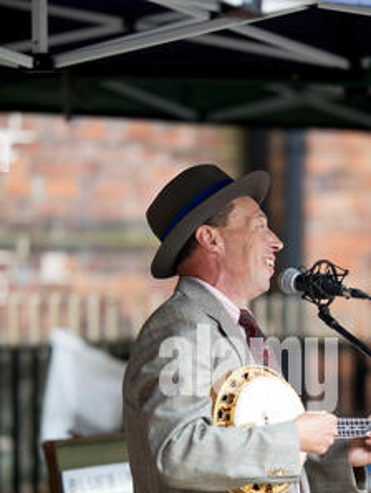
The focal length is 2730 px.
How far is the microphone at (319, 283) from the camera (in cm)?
643.7
